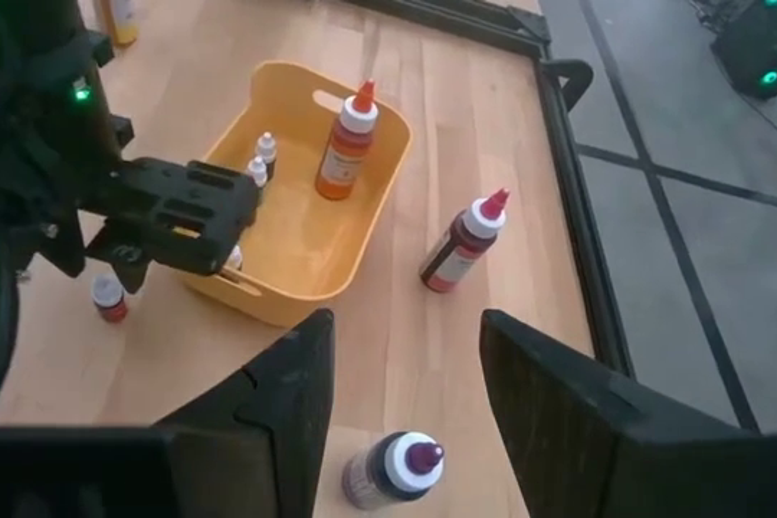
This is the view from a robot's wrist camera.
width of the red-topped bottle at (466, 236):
1.2 inches
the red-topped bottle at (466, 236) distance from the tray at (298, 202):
6.0 inches
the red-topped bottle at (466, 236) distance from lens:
13.8 inches
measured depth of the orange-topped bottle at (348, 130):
14.4 inches
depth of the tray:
16.3 inches
